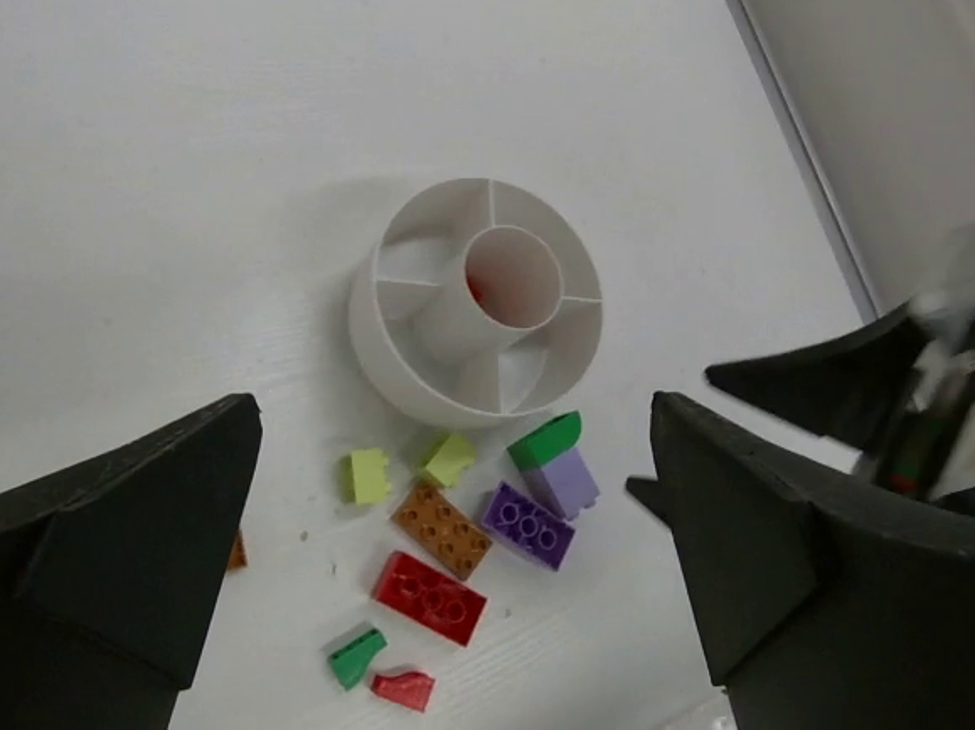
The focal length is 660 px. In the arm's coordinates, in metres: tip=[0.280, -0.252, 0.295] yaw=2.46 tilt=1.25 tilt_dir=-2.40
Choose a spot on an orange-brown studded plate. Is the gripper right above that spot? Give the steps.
Orange-brown studded plate: pixel (431, 520)
Where the gripper would land: (284, 504)
Gap right in the image ≈ 0.092 m
Gap up in the image ≈ -0.009 m
Image right, in the arm's axes = (cos(yaw), sin(yaw)) = (cos(2.46), sin(2.46)) = (-0.777, 0.630)
Image up, in the arm's axes = (-sin(yaw), cos(yaw)) = (-0.630, -0.777)
Move = gap right × image right + gap up × image up = 0.092 × (-0.777, 0.630) + (-0.009) × (-0.630, -0.777) = (-0.066, 0.065) m
New position = tip + move = (0.280, -0.252) + (-0.066, 0.065) = (0.214, -0.187) m
Length of the move = √((-0.066)² + 0.065²) = 0.093 m
Lined up (within 0.02 m)? 0.093 ≥ 0.02, so no
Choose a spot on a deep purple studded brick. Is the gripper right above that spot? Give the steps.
Deep purple studded brick: pixel (514, 518)
Where the gripper would land: (284, 504)
Gap right in the image ≈ 0.145 m
Gap up in the image ≈ -0.007 m
Image right, in the arm's axes = (cos(yaw), sin(yaw)) = (cos(2.46), sin(2.46)) = (-0.777, 0.630)
Image up, in the arm's axes = (-sin(yaw), cos(yaw)) = (-0.630, -0.777)
Move = gap right × image right + gap up × image up = 0.145 × (-0.777, 0.630) + (-0.007) × (-0.630, -0.777) = (-0.108, 0.097) m
New position = tip + move = (0.280, -0.252) + (-0.108, 0.097) = (0.172, -0.155) m
Length of the move = √((-0.108)² + 0.097²) = 0.145 m
Lined up (within 0.02 m)? 0.145 ≥ 0.02, so no
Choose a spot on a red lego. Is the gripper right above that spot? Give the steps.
Red lego: pixel (410, 587)
Where the gripper would land: (284, 504)
Gap right in the image ≈ 0.077 m
Gap up in the image ≈ -0.049 m
Image right, in the arm's axes = (cos(yaw), sin(yaw)) = (cos(2.46), sin(2.46)) = (-0.777, 0.630)
Image up, in the arm's axes = (-sin(yaw), cos(yaw)) = (-0.630, -0.777)
Move = gap right × image right + gap up × image up = 0.077 × (-0.777, 0.630) + (-0.049) × (-0.630, -0.777) = (-0.029, 0.087) m
New position = tip + move = (0.280, -0.252) + (-0.029, 0.087) = (0.251, -0.165) m
Length of the move = √((-0.029)² + 0.087²) = 0.092 m
Lined up (within 0.02 m)? 0.092 ≥ 0.02, so no
